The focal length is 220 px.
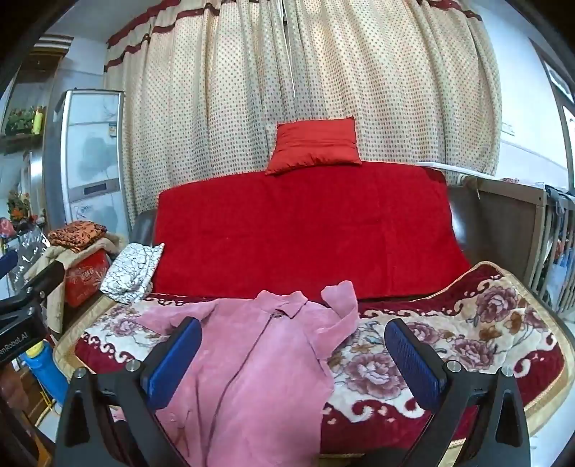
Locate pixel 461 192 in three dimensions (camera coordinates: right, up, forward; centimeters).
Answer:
(73.7, 25.9, 71.8)

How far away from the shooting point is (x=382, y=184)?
73.2cm

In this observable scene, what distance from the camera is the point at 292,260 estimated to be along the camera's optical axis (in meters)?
0.751

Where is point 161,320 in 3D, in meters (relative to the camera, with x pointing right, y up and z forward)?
(-0.389, -0.203, 0.556)

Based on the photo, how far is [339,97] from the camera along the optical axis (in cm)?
88.8

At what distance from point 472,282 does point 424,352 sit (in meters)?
0.663

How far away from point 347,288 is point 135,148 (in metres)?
1.459

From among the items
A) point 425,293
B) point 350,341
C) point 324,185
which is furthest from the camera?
point 324,185

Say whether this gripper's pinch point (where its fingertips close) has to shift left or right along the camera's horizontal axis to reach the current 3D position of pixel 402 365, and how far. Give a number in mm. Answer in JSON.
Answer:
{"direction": "right", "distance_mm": 53}

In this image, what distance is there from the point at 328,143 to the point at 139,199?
122.0cm

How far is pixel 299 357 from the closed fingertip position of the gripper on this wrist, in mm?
336

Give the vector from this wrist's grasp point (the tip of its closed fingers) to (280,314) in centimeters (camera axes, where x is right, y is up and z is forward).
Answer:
(-2.8, -12.5, 42.8)

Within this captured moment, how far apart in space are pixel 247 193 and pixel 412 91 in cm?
96.2

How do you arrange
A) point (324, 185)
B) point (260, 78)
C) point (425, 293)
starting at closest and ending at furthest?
1. point (425, 293)
2. point (324, 185)
3. point (260, 78)

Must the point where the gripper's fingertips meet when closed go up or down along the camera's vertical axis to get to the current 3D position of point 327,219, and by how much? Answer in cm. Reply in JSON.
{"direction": "up", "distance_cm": 15.0}

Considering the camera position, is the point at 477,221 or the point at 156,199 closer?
the point at 477,221

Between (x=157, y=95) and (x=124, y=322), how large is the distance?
1.257 metres

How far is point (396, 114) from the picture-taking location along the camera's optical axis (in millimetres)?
823

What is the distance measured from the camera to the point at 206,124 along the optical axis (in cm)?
97.7

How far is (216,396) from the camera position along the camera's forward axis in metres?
0.340

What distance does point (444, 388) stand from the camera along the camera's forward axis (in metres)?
0.054

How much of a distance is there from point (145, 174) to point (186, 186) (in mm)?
513

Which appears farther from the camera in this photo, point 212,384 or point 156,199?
point 156,199

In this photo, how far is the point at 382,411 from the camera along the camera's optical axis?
0.286 metres

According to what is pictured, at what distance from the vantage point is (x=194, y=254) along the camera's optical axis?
0.828 m

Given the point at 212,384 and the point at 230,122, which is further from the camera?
the point at 230,122

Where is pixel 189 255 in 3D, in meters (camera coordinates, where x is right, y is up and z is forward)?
(-0.411, -0.011, 0.830)
